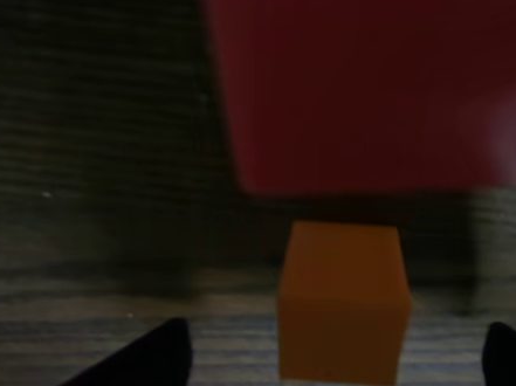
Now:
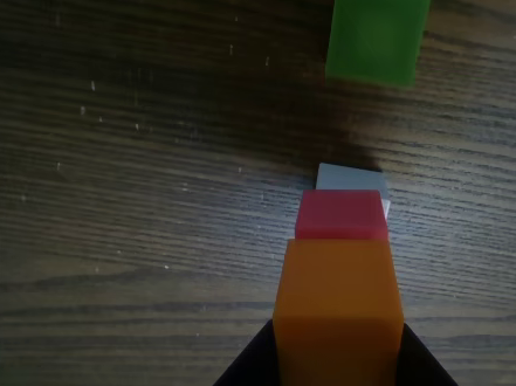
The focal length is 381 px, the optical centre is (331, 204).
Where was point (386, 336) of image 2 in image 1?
on the gripper
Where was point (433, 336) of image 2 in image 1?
out of view
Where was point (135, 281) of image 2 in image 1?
[0, 224]
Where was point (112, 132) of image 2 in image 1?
out of view
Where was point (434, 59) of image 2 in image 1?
out of view
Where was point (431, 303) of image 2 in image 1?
out of view
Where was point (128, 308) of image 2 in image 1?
[3, 274]
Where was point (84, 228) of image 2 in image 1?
out of view
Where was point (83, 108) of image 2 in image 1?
out of view
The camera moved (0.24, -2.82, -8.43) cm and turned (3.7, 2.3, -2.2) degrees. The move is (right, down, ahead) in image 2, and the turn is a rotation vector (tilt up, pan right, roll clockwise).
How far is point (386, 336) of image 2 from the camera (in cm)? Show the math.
Same point in image 1: it moves with the camera, so can't triangulate
Estimated depth ≈ 7.9 cm
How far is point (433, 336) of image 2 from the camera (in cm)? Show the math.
Same point in image 1: out of view, so can't triangulate
Estimated depth ≈ 19.0 cm
